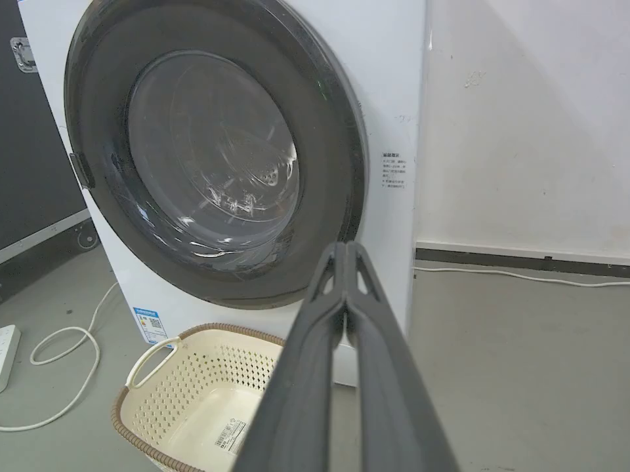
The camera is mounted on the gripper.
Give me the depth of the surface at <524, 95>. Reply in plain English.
The estimated depth of the surface at <524, 95> from the camera is 76.4 centimetres.
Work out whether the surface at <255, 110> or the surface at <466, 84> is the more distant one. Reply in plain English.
Between the surface at <466, 84> and the surface at <255, 110>, the one that lies farther from the camera is the surface at <466, 84>.
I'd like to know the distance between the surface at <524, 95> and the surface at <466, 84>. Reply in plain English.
Between the surface at <524, 95> and the surface at <466, 84>, the distance is 14.4 centimetres.
